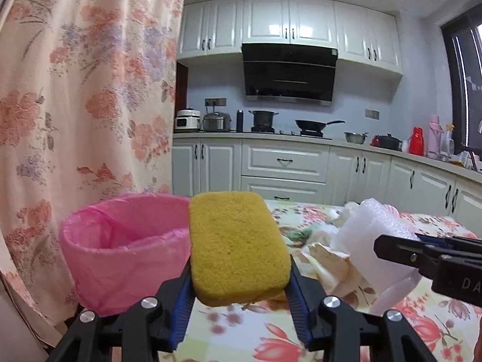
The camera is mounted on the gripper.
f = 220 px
In the image, the pink bag at x=115, y=259 is, relative to the worn yellow sponge, on the left.
For the black range hood versus the pink bag at x=115, y=259 in the camera frame, the vertical direction is up.
To place the black range hood at the pink bag at x=115, y=259, the robot would have to move it horizontally to the left in the image.
In terms of distance from the viewer, the worn yellow sponge is, compared with the pink bag at x=115, y=259, closer.
versus the black range hood, the worn yellow sponge in camera depth: closer
Sliding the worn yellow sponge over to the black range hood would move it in the image in this vertical direction: up.
